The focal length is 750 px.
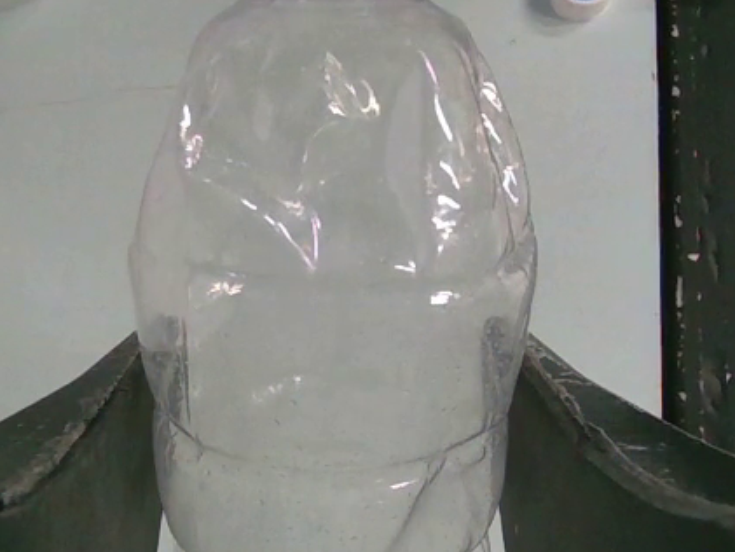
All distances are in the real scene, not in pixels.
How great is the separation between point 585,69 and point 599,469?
13.01 inches

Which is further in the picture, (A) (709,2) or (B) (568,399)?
(A) (709,2)

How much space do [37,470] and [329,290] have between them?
0.126 ft

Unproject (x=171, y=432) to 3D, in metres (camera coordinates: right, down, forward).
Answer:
(-0.027, 0.022, 0.106)

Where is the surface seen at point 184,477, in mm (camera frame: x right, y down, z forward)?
(-26, 28, 106)

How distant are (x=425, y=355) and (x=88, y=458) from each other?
0.148 feet

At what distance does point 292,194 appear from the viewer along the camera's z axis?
0.092 metres

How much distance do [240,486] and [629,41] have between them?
34.4cm

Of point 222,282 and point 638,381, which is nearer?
point 222,282

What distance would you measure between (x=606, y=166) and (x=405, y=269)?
29.4 cm

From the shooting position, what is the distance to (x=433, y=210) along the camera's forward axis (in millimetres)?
94

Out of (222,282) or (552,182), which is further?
(552,182)

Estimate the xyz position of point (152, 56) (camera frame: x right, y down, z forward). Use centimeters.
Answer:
(-11.8, -12.1, 40.5)

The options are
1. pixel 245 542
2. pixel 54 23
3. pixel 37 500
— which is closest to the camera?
pixel 37 500

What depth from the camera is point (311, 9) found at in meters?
0.096

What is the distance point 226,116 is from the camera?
0.095 metres

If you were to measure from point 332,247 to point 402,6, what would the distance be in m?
0.035

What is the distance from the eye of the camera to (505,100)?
0.376 meters

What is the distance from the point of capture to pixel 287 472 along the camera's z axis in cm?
9.9

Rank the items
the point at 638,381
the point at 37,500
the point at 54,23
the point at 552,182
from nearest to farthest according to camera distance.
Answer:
the point at 37,500 → the point at 638,381 → the point at 552,182 → the point at 54,23

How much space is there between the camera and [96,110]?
40.1cm

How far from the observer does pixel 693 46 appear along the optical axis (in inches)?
14.47

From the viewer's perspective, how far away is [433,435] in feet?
0.328
